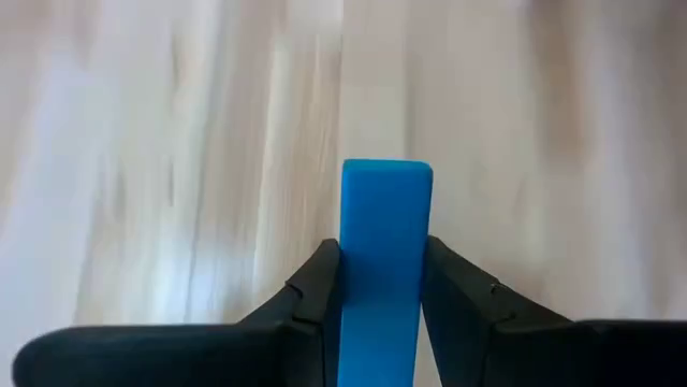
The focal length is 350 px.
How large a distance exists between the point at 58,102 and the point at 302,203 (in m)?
0.151

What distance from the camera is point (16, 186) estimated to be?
0.185m

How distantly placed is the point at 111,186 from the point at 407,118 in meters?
0.179

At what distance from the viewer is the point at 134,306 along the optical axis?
18.1 centimetres

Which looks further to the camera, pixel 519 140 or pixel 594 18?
pixel 594 18

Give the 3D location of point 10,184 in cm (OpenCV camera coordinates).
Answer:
(-18.1, -0.7, 18.5)

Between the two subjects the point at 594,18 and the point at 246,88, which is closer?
the point at 246,88

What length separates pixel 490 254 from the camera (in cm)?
21.3

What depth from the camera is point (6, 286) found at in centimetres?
17.5

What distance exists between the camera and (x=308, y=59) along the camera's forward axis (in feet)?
0.733

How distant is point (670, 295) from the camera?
22.3 centimetres

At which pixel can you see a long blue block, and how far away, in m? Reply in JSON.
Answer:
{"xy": [385, 258], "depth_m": 0.095}

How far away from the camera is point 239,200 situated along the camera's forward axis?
200 millimetres

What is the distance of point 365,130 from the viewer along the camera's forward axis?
0.718ft

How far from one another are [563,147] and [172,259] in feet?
0.841

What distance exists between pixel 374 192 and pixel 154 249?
151 millimetres

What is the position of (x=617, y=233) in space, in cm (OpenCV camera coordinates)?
(17.9, 2.4, 22.8)

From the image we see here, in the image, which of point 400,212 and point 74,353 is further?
point 400,212
